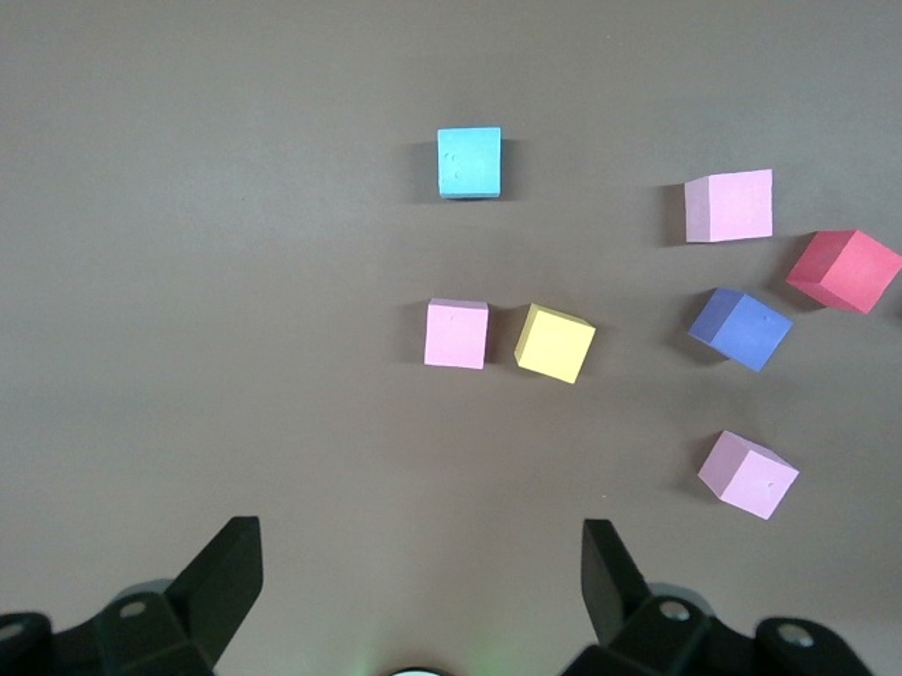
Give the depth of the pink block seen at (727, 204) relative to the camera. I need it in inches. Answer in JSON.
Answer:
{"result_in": 20.6}
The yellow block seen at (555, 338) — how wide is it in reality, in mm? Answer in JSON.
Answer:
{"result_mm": 68}
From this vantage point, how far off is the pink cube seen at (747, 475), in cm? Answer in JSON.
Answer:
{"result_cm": 56.9}
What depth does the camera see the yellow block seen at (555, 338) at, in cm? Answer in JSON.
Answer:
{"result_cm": 54.9}
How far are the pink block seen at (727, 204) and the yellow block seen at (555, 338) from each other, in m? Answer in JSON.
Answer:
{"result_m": 0.208}
